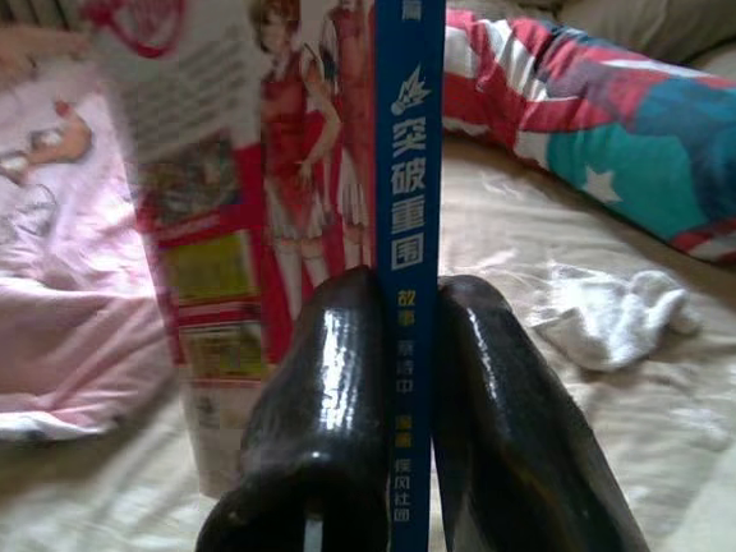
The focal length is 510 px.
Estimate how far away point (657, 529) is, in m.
0.417
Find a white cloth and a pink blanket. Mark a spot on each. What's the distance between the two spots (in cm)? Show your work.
White cloth: pixel (606, 320), depth ≈ 57.4 cm
Pink blanket: pixel (69, 335), depth ≈ 48.8 cm
Offset in the image plane ≈ 55.6 cm
Depth offset = 57.4 − 48.8 = 8.6 cm
Straight-line distance = √(offset in the image plane² + depth offset²) = √(55.6² + 8.6²) = 56.3 cm
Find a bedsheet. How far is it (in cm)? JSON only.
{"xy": [86, 524], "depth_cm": 40.7}
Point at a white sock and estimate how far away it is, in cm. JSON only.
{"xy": [288, 256], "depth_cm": 14.5}
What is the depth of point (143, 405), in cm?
48.3
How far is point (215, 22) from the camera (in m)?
0.127
